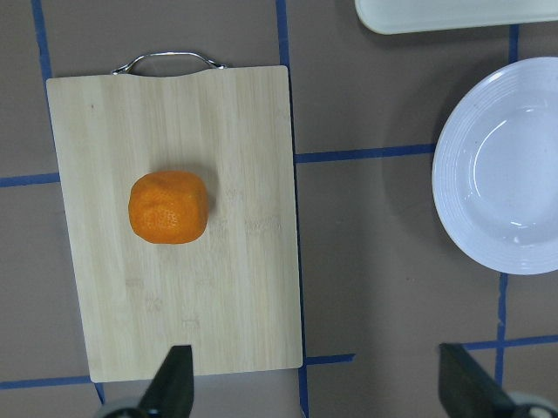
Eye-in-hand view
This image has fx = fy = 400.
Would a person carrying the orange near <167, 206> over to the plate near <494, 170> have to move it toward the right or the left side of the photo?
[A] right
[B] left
[A]
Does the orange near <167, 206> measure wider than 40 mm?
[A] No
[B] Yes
[B]
